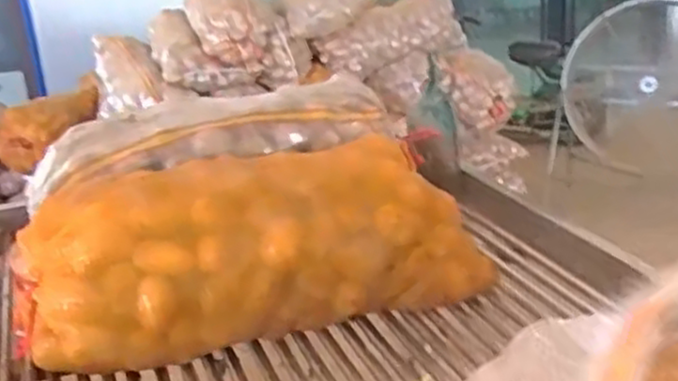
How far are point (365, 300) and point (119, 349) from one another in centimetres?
35.3

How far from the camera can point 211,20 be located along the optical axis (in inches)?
111.70

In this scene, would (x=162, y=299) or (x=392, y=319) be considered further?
(x=392, y=319)

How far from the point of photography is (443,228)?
1158mm

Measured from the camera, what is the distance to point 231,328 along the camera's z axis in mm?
1066

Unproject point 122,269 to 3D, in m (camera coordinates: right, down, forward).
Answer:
(-0.284, 0.104, 0.991)

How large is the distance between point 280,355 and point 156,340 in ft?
0.576

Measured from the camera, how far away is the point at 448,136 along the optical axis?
5.158ft

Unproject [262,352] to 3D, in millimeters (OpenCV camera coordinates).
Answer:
(-110, 234, 1081)

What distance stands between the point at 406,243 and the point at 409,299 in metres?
0.090

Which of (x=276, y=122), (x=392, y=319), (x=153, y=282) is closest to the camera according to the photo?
(x=153, y=282)

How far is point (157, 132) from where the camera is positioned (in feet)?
4.431

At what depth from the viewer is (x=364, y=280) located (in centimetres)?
109.9

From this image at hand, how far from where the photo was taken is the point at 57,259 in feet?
3.347

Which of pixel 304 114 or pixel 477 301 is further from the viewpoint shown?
pixel 304 114

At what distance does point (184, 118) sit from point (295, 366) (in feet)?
1.783

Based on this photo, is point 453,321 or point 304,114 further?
point 304,114

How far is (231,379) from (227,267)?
0.162 meters

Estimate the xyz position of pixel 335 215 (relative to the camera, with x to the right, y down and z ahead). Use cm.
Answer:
(-0.5, 3.6, 108.7)

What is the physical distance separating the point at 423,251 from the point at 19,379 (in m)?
0.642

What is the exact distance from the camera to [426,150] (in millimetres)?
1553

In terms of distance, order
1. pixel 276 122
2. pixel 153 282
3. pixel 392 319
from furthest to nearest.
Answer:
pixel 276 122, pixel 392 319, pixel 153 282

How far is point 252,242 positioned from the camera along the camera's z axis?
104.9 centimetres
